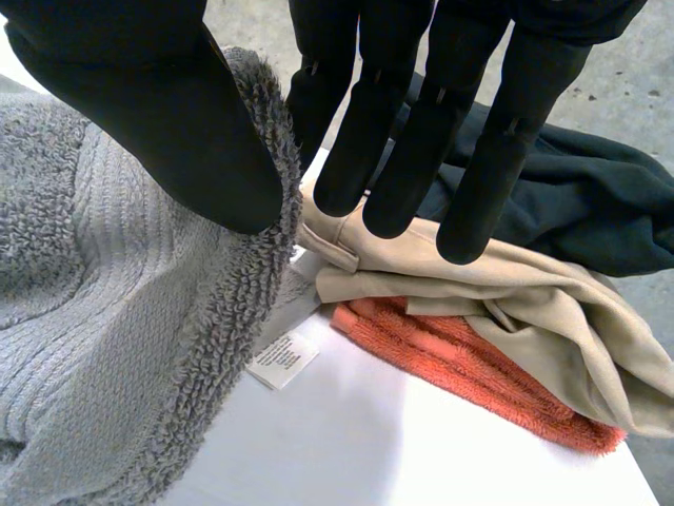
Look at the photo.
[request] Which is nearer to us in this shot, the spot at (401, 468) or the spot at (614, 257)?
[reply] The spot at (401, 468).
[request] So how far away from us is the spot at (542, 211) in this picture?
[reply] 23.9 cm.
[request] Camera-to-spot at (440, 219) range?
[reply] 25.4 cm.
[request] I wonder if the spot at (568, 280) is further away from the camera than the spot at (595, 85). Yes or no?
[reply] No.
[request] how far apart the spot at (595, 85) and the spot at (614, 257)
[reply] 43.2 cm.
